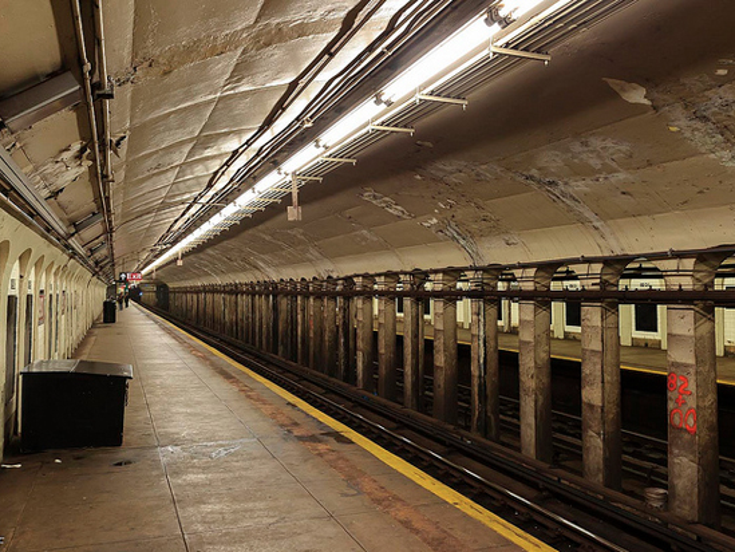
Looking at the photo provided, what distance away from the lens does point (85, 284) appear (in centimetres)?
2259

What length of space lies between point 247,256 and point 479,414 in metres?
12.1

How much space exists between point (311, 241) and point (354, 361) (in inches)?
142

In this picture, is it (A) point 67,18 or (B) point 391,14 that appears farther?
(B) point 391,14

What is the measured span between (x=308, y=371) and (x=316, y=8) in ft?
40.6

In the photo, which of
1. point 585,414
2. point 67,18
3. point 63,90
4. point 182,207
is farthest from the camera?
point 182,207

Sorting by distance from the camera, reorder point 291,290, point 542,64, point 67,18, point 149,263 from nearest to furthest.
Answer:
point 67,18 < point 542,64 < point 291,290 < point 149,263

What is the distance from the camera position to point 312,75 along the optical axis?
550 cm

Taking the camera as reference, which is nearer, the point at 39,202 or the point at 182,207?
the point at 39,202

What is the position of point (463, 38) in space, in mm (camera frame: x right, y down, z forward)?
(635, -1565, 4070)

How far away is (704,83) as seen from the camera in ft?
14.9

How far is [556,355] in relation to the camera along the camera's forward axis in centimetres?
1428

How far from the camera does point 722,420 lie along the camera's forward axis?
10376 millimetres

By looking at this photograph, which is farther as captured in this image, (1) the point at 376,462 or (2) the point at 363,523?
(1) the point at 376,462

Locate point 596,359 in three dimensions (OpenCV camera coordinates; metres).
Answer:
(2.62, 0.96, 7.08)

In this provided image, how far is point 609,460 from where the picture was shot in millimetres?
6950

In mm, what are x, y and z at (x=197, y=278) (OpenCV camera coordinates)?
(-9498, 113, 34542)

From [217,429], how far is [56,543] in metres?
3.38

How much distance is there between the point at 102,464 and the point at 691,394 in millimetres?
5703

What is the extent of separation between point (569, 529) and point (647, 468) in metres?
3.87

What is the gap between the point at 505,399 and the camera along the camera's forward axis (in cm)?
1305

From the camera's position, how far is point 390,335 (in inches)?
506

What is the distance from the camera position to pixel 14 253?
6.44 meters
